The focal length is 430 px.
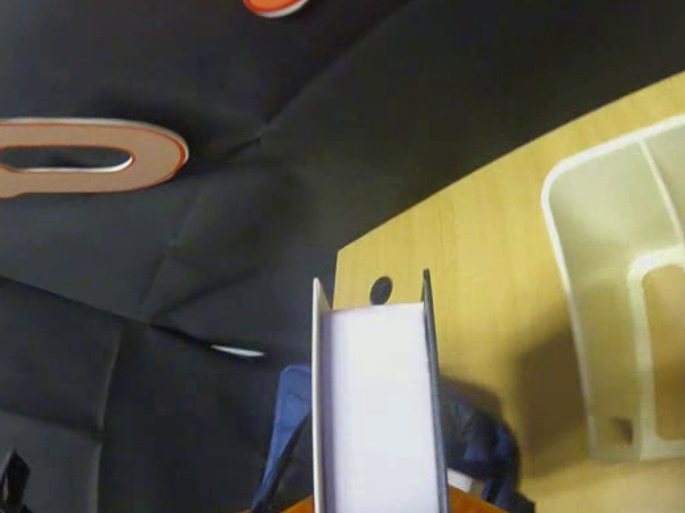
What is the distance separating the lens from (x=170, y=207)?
604 millimetres

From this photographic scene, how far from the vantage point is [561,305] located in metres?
0.430

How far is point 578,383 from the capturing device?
0.376 meters

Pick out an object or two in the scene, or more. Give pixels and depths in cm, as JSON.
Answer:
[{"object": "schoolbag", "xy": [483, 441], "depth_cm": 39.6}]

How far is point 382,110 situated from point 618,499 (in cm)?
52.3

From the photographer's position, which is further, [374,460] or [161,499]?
[161,499]

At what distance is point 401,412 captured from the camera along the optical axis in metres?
0.121

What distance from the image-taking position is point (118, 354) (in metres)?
0.827

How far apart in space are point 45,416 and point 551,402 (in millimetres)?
978

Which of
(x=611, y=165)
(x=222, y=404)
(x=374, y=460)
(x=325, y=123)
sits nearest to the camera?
(x=374, y=460)

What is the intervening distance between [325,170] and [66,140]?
0.332m

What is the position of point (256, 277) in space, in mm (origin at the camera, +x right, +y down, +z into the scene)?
(-164, 43, 805)

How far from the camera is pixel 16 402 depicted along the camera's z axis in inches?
26.63

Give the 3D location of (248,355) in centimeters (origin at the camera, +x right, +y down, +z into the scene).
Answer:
(-22.6, 26.2, 97.2)

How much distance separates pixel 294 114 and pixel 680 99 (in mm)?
464

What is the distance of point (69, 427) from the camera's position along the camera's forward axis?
2.454 ft

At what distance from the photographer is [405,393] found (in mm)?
124

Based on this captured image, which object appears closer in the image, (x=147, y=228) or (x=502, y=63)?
(x=502, y=63)
